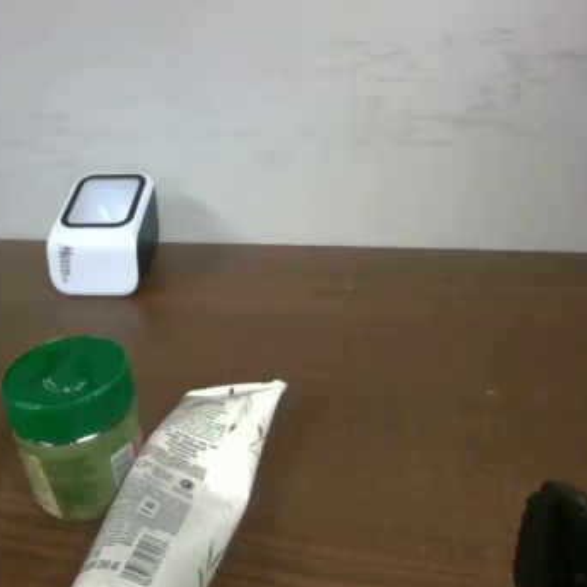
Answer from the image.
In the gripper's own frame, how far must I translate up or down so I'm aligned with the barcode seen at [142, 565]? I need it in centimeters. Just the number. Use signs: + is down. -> 12.3
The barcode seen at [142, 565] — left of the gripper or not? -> Yes.
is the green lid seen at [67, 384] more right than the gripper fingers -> No.
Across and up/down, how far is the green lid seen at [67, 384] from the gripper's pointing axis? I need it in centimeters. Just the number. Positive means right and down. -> (-9.0, 8.1)
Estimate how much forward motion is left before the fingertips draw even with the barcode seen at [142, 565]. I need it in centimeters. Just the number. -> 9.2
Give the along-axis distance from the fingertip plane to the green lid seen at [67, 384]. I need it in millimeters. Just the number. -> 165
